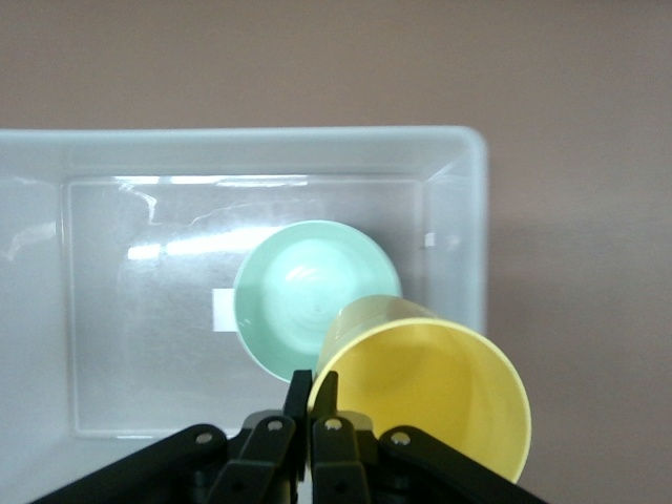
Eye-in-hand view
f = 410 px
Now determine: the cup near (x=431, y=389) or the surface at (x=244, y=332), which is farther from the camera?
surface at (x=244, y=332)
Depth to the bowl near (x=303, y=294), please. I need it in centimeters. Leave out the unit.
33.7
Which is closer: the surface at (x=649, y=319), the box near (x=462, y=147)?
box near (x=462, y=147)
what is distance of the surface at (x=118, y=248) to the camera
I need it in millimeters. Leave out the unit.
333
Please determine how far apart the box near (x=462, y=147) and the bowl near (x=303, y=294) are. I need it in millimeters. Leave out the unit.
170
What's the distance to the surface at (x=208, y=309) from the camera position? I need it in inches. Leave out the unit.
13.3
